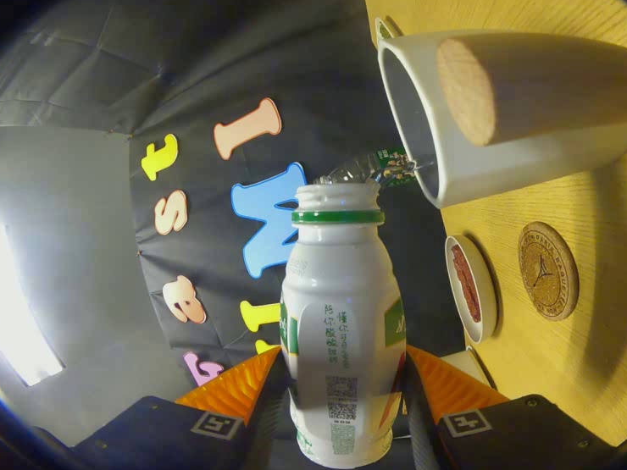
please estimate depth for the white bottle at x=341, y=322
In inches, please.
3.7 inches
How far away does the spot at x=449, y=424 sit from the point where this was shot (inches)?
2.1 inches
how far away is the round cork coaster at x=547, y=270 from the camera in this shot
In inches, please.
6.3 inches
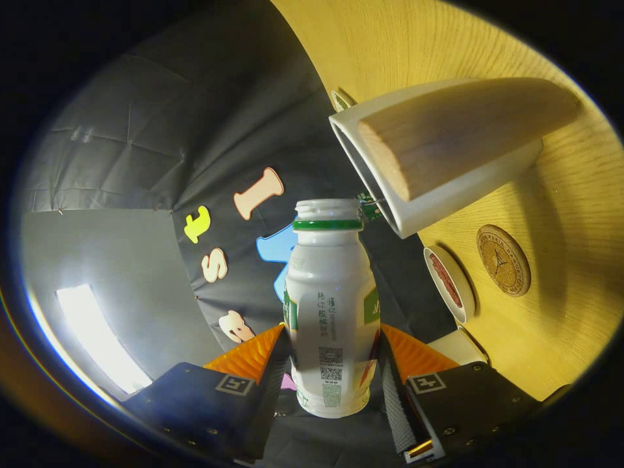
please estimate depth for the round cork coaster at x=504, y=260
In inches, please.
5.8 inches
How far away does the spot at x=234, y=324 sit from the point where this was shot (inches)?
39.0 inches
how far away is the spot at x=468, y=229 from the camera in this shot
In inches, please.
8.4 inches
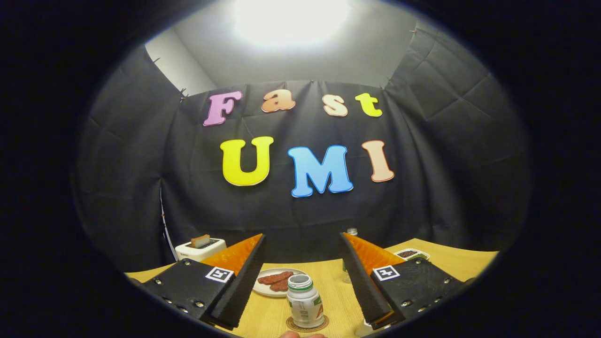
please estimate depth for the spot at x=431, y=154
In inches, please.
28.2 inches
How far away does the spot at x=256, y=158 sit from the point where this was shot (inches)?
30.0 inches
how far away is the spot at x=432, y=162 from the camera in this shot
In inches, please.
27.8 inches
